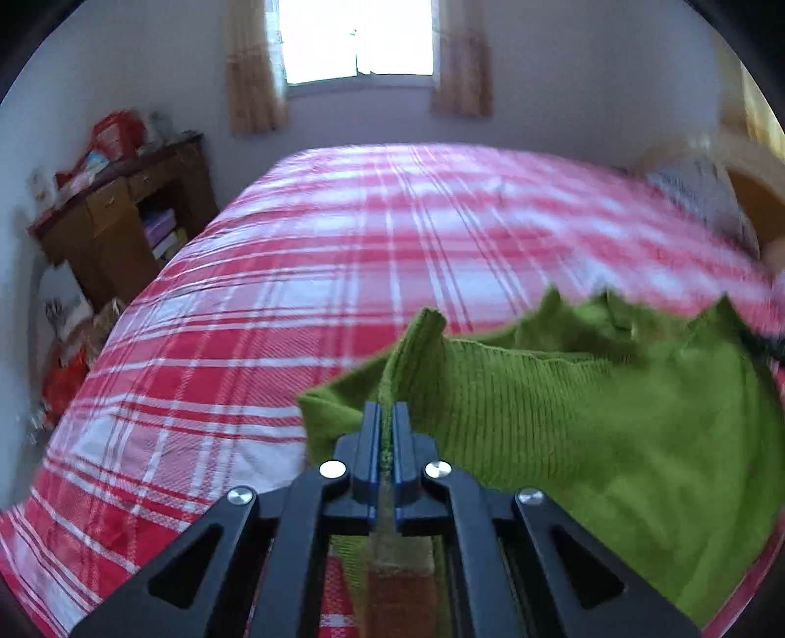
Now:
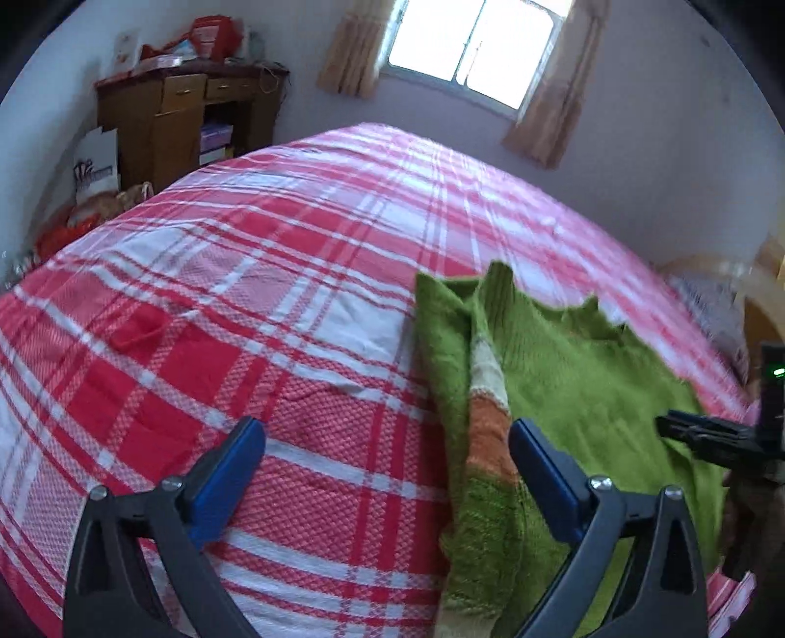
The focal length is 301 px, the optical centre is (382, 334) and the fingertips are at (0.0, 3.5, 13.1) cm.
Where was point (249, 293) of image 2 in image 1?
[170, 472]
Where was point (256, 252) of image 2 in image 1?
[168, 421]
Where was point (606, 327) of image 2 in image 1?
[578, 323]
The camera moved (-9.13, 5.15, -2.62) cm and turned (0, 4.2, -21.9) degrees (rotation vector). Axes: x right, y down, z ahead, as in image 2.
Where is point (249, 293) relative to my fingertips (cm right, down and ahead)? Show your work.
Same point in image 1: (170, 472)
Lens distortion: too large to triangulate
Estimated depth ≈ 15.3 cm
Right of the camera ≈ -7.3 cm
Down from the camera ≈ -2.3 cm
Offset = (right, down, depth) - fingertips = (-7.3, -2.3, 15.3) - (0.0, 3.5, 13.1) = (-7.3, -5.8, 2.2) cm
Between the fingers? no
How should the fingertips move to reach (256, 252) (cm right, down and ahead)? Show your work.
Same point in image 1: (168, 421)
Lens distortion: too large to triangulate
Estimated depth ≈ 18.0 cm
Right of the camera ≈ -8.3 cm
Down from the camera ≈ -5.4 cm
Offset = (right, down, depth) - fingertips = (-8.3, -5.4, 18.0) - (0.0, 3.5, 13.1) = (-8.3, -8.9, 4.9) cm
Between the fingers? no
